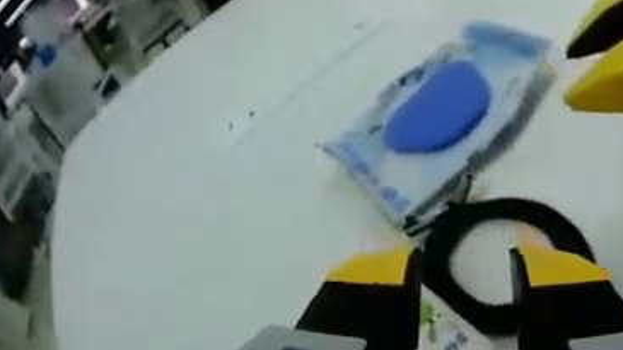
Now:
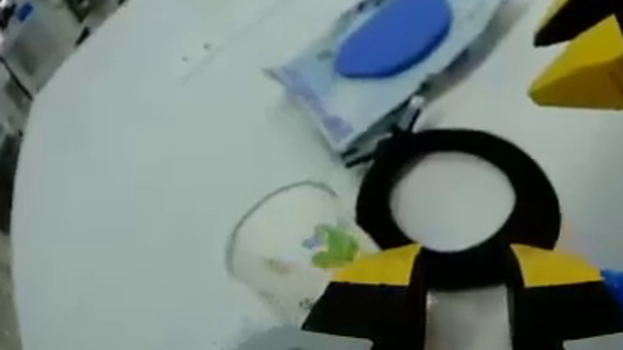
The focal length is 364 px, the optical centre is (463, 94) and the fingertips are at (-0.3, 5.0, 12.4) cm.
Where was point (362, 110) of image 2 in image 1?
[416, 183]
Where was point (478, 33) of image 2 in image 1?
[516, 108]
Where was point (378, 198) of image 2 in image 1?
[438, 264]
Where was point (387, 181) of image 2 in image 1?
[446, 249]
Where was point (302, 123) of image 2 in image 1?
[362, 198]
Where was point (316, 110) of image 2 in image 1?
[372, 182]
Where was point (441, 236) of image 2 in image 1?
[494, 292]
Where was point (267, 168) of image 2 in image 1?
[330, 238]
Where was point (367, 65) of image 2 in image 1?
[416, 139]
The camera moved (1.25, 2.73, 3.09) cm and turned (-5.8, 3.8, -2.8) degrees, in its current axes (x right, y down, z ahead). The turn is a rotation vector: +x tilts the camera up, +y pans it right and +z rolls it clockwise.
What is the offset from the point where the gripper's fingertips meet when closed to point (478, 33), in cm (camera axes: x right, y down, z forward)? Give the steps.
Match in image 1: (516, 108)
Lens distortion: small
Corrected for the turn = (516, 108) rotated by (5.8, -3.8, 2.8) degrees = (492, 73)
Parallax in y = 73 - 33 = 40 px
Pixels from centre = 73 - 94 = -21 px
Depth = (focal length × move down - pixels from centre × move ahead) / parallax = (364 × 2.73 - (-21) × 3.09) / 40 = (993.72 - (-64.89)) / 40 = 1058.61 / 40 = 26.5 cm
Right of the camera = (x - centre x) × depth / focal length = (478 - 463) × 26.5 / 364 = 1.1 cm
Down from the camera = (y - centre y) × depth / focal length = (33 - 94) × 26.5 / 364 = -4.4 cm
Offset = (right, down, depth) - fingertips = (1.1, -4.4, 26.5) - (-0.3, 5.0, 12.4) = (1.4, -9.4, 14.1) cm
Between the fingers? no
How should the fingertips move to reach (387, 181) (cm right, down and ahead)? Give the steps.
Match in image 1: (446, 249)
Lens distortion: small
Corrected for the turn = (446, 249) rotated by (5.8, -3.8, 2.8) degrees = (416, 206)
Parallax in x = 416 - 387 = 29 px
Pixels from centre = 416 - 463 = -47 px
Depth = (focal length × move right - pixels from centre × move ahead) / parallax = (364 × 1.25 - (-47) × 3.09) / 29 = (455 - (-145.23)) / 29 = 600.23 / 29 = 20.7 cm
Right of the camera ≈ -4.5 cm
Down from the camera ≈ 5.1 cm
Offset = (right, down, depth) - fingertips = (-4.5, 5.1, 20.7) - (-0.3, 5.0, 12.4) = (-4.2, 0.1, 8.3) cm
Between the fingers? no
